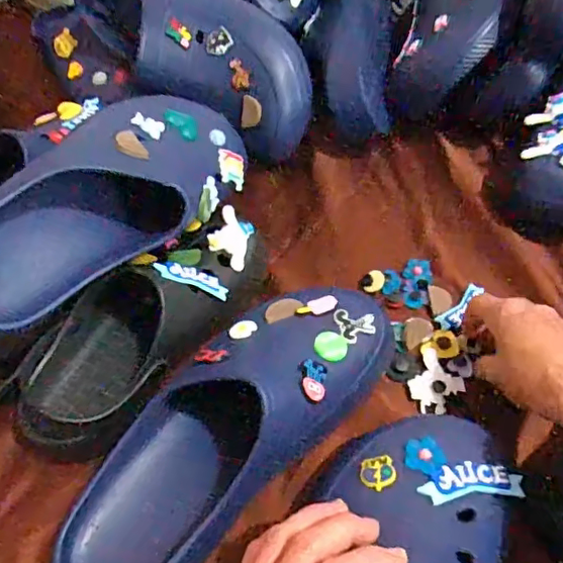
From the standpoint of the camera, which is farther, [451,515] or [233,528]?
[233,528]

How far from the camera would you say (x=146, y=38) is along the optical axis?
57.5cm

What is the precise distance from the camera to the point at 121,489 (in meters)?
0.38

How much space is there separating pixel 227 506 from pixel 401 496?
0.13 meters

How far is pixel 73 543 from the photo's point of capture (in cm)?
35.0

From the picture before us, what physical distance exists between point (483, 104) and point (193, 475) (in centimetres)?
46.2

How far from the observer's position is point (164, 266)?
0.43 m

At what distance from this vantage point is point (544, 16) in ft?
1.80

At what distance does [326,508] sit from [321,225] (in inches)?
12.88

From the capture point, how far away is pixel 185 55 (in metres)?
0.57

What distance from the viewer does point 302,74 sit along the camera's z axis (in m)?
0.59

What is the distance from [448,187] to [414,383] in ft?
0.80

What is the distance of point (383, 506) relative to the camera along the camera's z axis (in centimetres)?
34.1

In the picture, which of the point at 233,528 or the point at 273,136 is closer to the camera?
the point at 233,528

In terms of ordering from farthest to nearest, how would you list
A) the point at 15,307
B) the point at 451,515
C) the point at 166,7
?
the point at 166,7 > the point at 15,307 > the point at 451,515

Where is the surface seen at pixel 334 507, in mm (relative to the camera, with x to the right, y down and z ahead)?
(30, 132, 328)

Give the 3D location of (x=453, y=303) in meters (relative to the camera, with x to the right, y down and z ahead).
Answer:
(0.151, 0.020, 0.509)

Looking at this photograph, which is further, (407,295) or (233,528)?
(407,295)

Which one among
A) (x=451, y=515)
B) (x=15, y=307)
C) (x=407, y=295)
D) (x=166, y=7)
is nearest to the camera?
(x=451, y=515)

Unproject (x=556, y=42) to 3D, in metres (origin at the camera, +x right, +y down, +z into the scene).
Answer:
(0.255, -0.222, 0.552)

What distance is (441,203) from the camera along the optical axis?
0.60 metres

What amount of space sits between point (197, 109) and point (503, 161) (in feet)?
1.07

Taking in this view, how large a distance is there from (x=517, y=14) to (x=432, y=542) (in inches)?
18.98
